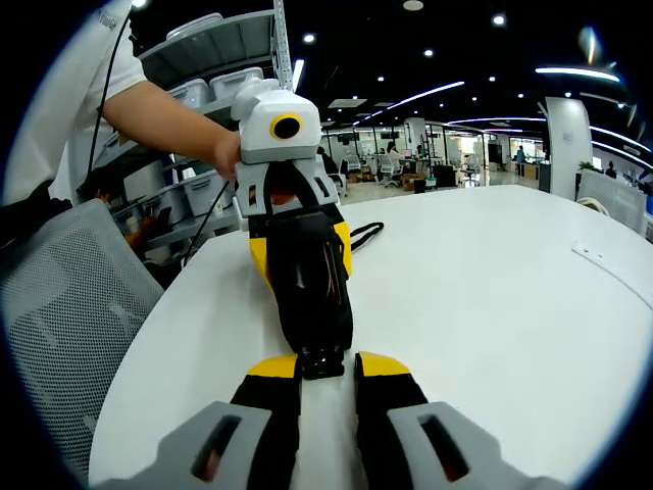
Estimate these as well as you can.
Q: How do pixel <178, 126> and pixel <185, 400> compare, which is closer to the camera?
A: Pixel <185, 400>.
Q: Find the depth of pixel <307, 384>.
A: About 0.111 m.
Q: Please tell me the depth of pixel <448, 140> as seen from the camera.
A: About 4.678 m.
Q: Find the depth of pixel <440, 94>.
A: About 3.669 m.
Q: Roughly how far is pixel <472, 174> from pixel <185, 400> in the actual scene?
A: About 5.736 m.
